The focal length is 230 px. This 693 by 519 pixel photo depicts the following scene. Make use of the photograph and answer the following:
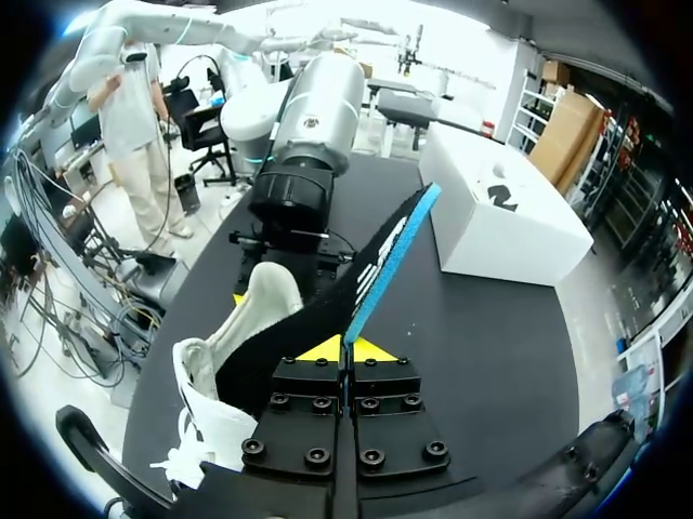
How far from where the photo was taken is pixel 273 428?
0.05 meters

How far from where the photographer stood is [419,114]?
46.82 inches

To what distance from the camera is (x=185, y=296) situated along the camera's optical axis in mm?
283

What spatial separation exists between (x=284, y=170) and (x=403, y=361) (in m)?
0.18

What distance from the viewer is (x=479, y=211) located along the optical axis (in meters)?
0.25

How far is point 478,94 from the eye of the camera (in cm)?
311.2

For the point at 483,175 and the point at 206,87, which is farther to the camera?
the point at 206,87

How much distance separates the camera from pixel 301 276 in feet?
0.76

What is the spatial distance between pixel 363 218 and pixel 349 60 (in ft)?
0.93

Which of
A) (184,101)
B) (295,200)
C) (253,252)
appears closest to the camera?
(295,200)

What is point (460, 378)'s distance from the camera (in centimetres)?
23.7

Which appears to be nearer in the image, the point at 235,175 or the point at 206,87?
the point at 235,175

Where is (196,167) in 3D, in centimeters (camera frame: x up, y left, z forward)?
(98.6, 169.9, 202.2)

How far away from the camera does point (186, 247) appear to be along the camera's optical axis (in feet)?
4.25

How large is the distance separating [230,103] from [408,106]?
1450mm

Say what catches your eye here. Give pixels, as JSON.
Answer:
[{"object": "shoe", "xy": [223, 430]}]

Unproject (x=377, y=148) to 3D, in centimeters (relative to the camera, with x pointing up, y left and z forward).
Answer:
(134.6, -36.6, 266.9)

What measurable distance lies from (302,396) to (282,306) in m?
0.13
